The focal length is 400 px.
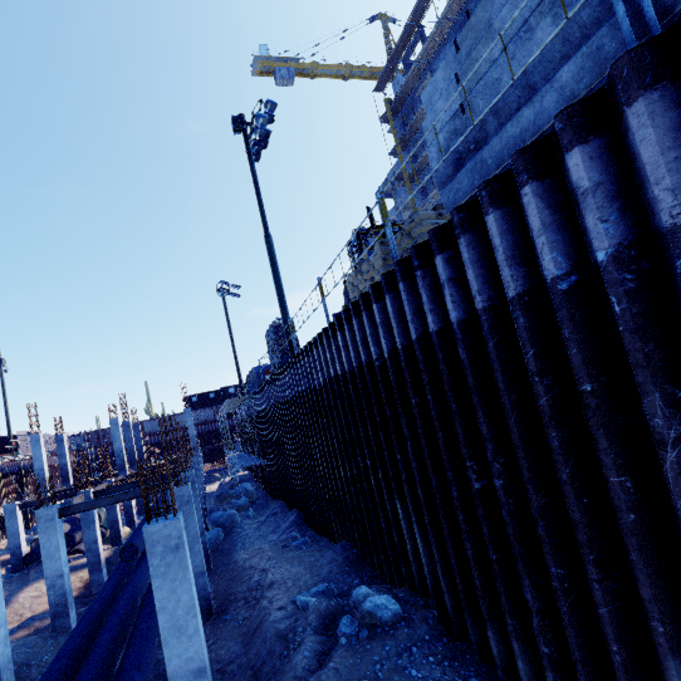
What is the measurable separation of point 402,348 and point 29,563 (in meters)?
26.7

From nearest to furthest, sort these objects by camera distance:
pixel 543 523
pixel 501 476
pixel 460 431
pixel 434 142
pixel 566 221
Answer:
1. pixel 566 221
2. pixel 543 523
3. pixel 501 476
4. pixel 460 431
5. pixel 434 142

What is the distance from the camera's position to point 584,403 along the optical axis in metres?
3.64

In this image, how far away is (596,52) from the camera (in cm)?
386

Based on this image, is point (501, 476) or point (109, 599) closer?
point (501, 476)

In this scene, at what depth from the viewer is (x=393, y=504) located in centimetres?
783

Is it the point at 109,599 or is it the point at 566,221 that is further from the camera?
the point at 109,599

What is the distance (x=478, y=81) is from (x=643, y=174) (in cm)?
296

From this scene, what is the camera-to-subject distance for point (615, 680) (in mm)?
3879

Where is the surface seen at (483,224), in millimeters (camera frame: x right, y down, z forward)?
(1578, -1276, 4670)

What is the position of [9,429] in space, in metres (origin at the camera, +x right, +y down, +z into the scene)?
(-32.92, 8.89, 37.83)

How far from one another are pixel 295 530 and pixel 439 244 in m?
13.6

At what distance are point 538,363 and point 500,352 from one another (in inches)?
20.5

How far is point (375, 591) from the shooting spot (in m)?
7.54

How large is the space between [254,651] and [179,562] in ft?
9.99

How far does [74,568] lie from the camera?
19601 millimetres

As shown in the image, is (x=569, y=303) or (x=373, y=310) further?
(x=373, y=310)

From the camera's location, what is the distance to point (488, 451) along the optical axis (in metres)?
4.91

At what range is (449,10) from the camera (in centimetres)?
3629

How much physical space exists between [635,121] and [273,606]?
10.3 m

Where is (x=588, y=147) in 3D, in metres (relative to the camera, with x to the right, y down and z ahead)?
(1.95, -1.50, 3.38)

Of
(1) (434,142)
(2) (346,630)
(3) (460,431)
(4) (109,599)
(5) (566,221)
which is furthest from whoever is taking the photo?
(4) (109,599)

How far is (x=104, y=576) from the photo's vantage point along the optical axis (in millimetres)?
18103
